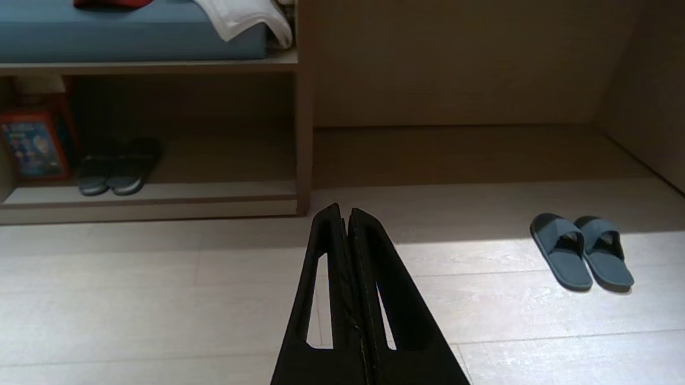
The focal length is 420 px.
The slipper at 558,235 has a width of 11 centimeters.
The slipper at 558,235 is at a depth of 106 centimeters.
